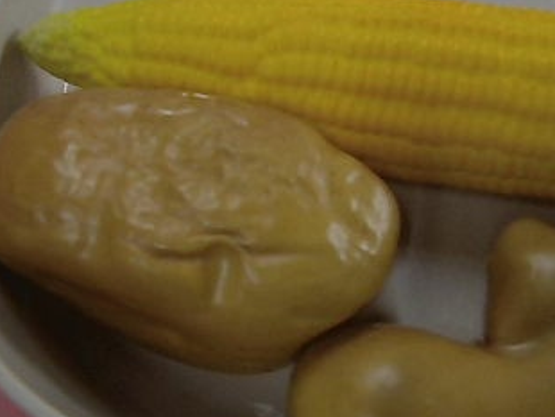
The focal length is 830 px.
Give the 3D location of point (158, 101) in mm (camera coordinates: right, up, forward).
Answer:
(-26, 24, 185)

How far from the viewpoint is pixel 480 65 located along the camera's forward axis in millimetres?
187

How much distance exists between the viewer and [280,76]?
19.0cm

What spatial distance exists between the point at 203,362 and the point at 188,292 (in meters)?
0.02

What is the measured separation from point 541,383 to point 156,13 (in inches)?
4.75

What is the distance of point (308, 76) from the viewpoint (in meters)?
0.19

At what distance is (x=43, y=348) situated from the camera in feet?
0.63

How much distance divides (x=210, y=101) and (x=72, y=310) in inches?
2.31

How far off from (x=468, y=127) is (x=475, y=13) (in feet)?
0.10

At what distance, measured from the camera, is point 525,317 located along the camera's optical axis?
176 millimetres

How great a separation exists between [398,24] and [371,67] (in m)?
0.01

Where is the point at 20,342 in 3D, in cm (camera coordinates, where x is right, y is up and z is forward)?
(-5.4, -2.8, 18.8)

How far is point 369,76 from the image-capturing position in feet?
0.62

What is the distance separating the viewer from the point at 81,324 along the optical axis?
20.4 cm

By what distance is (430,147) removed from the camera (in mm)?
191

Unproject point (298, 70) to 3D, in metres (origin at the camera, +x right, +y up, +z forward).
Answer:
(0.005, 0.031, 0.190)

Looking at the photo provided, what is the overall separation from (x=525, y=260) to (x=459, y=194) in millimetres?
31

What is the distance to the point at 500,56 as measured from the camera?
0.617ft
